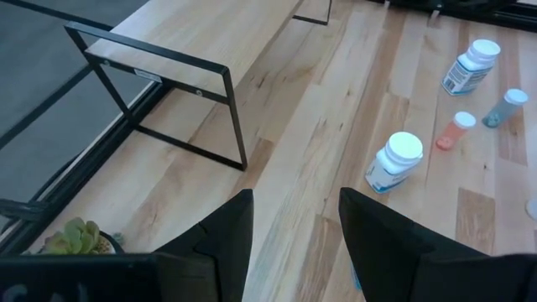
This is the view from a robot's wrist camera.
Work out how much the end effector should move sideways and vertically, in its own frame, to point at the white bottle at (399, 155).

Right 0.137m, down 0.053m

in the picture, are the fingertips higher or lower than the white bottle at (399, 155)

Lower

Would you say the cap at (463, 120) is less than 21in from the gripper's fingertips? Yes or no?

Yes

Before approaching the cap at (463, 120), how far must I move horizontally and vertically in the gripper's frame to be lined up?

Right 0.250m, down 0.027m

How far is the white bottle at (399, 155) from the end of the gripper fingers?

0.245m

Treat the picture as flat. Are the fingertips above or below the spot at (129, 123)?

Below

